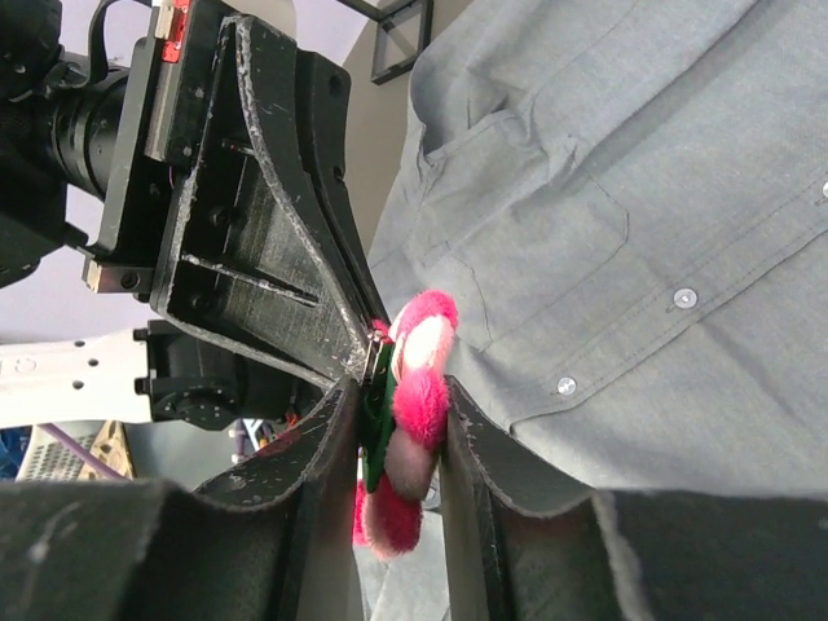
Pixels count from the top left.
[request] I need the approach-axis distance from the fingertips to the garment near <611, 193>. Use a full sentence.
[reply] The gripper's remaining advance to be level with the garment near <611, 193> is 19.4 cm.
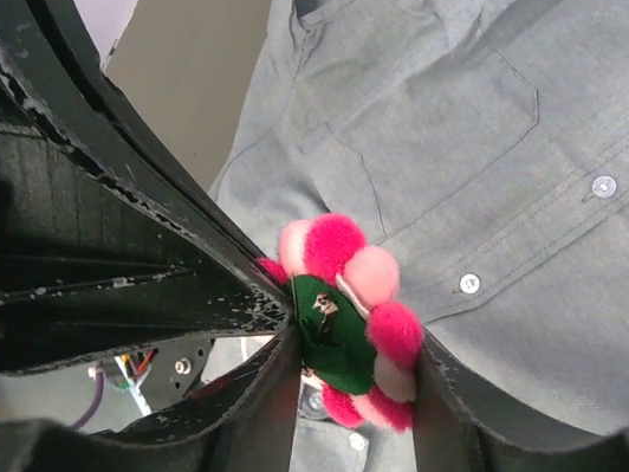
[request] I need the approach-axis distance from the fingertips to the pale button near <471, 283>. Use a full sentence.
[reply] The gripper's remaining advance to be level with the pale button near <471, 283> is 9.1 cm.
